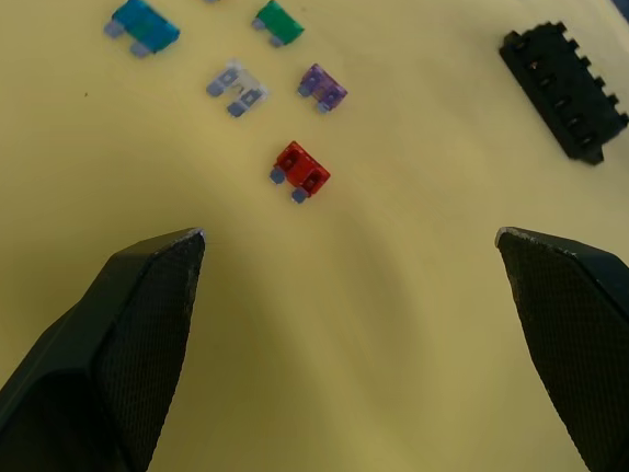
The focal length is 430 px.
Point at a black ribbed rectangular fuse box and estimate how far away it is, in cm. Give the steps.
Location: (564, 90)
Edges: (527, 29), (603, 143)
Apparent size = sqrt((603 - 527)**2 + (143 - 29)**2) = 137 px
Actual size ~ 9.0 cm
Distance = focal length * actual size / apparent size = 430 * 9.0 / 137 = 28.2 cm
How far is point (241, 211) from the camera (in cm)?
13.4
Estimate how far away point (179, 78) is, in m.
0.146
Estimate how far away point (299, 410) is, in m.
0.111
